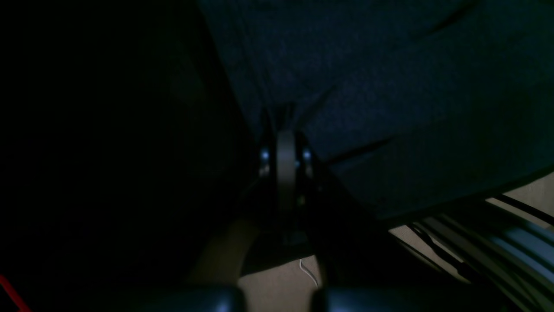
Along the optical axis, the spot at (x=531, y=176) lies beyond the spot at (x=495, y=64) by 2.7 centimeters.
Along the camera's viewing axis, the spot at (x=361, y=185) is 17.8 centimeters out.
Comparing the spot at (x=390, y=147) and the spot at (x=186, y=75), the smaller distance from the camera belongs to the spot at (x=186, y=75).
